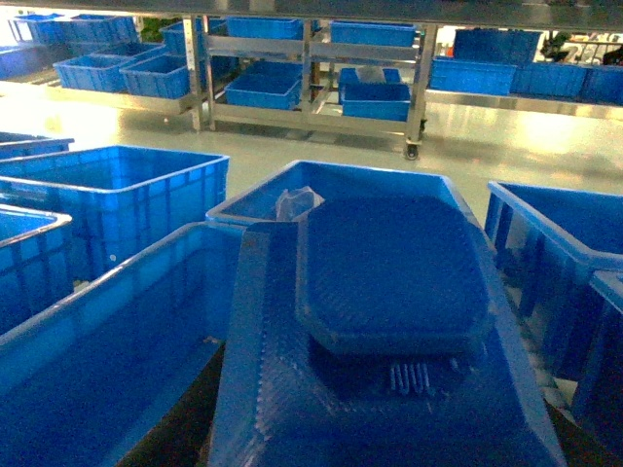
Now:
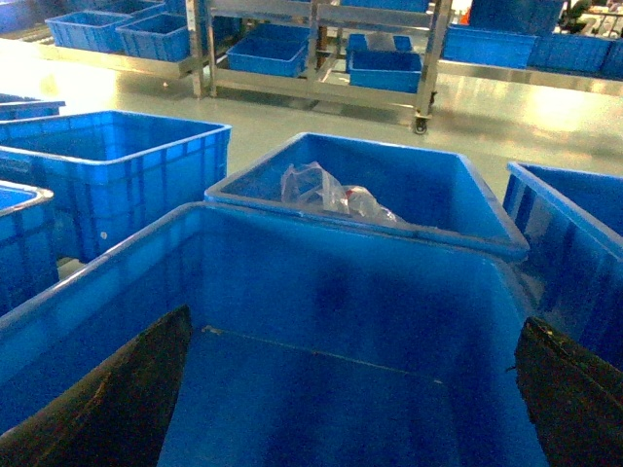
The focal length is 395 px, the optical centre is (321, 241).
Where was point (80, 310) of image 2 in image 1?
[100, 312]
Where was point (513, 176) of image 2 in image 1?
[493, 194]
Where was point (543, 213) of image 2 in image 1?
[520, 226]
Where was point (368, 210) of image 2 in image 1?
hidden
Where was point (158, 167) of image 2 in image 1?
[162, 195]
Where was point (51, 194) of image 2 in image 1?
[69, 218]
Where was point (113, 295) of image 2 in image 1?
[127, 300]
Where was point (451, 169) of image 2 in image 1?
[434, 190]
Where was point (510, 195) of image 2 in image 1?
[492, 211]
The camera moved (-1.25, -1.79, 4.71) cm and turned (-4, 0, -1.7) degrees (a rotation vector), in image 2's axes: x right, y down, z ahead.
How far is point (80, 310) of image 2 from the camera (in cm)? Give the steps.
Match in image 1: (100, 312)
Lens distortion: small
Without the rotation = (100, 312) rotated by (4, 0, 1.7) degrees = (101, 277)
Disparity in y = 277 - 310 = -33 px
Pixels from centre = 277 - 241 = 36 px
Depth = (focal length × move down - pixels from centre × move ahead) / disparity = (395 × (-1.79) - 36 × 4.71) / (-33) = (-707.05 - 169.56) / (-33) = -876.61 / (-33) = 26.6 cm
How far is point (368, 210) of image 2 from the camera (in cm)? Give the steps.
Match in image 1: hidden, so can't triangulate
Estimated depth ≈ 69.5 cm
